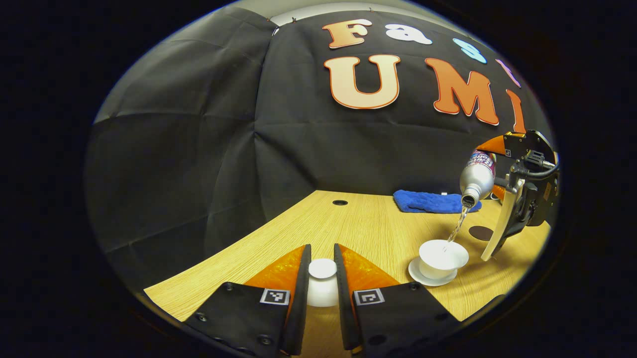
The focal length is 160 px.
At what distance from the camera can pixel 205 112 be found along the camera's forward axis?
37.0 cm

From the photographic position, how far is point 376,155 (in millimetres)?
599

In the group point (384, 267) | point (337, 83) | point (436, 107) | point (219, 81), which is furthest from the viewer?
point (337, 83)

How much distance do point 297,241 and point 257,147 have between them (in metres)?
0.530

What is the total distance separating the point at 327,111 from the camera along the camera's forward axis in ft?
1.935

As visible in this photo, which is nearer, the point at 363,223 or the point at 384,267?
the point at 384,267

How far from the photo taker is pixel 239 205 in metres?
0.594

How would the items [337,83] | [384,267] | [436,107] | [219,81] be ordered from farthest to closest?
1. [337,83]
2. [436,107]
3. [219,81]
4. [384,267]

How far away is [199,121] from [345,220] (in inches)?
22.44

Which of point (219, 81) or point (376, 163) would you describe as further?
point (376, 163)

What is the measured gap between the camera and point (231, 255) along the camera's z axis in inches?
9.44

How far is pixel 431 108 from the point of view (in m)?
0.433

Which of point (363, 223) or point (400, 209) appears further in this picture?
point (400, 209)

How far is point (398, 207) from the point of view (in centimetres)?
51.2

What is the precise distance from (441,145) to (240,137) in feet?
2.628

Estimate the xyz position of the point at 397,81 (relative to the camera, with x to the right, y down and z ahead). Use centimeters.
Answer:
(30.9, -45.6, 44.5)

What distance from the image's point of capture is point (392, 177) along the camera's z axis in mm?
605

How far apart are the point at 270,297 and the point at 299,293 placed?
0.019m

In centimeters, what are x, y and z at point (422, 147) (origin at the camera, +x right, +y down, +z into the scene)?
(40.6, -15.6, 51.2)

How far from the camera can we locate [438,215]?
0.405 metres

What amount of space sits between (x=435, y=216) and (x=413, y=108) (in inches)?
17.81

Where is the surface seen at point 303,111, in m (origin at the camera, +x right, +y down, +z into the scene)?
(-0.065, -0.341, 0.605)

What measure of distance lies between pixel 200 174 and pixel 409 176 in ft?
2.515
